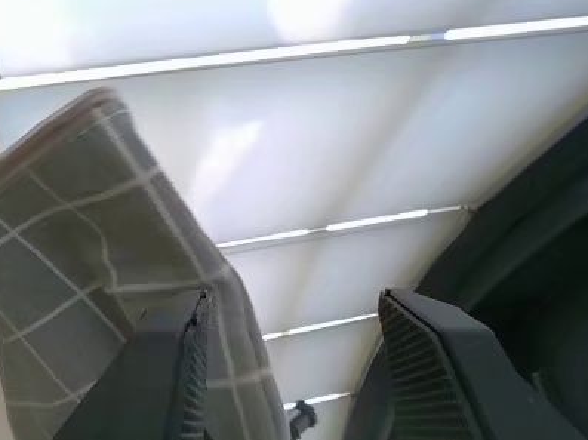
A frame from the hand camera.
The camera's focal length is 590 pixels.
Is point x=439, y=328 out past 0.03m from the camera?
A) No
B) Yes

B)

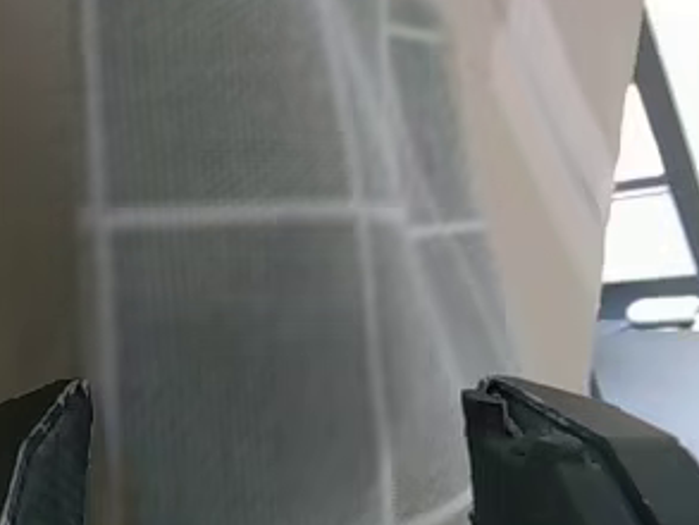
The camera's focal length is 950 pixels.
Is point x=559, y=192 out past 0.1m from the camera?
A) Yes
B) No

A)

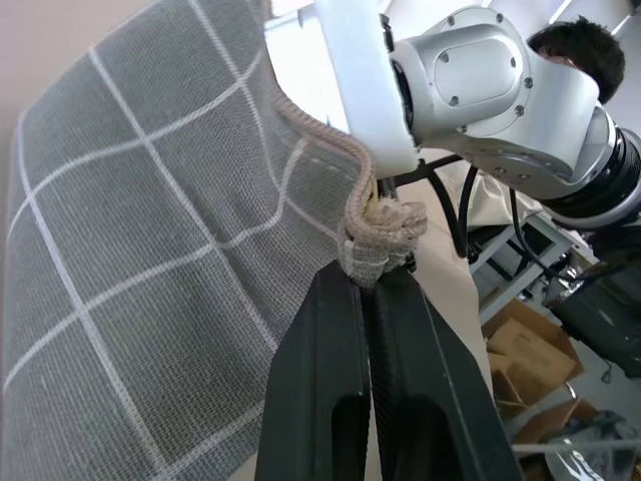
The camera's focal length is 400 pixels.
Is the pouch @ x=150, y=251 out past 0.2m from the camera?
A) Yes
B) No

B)

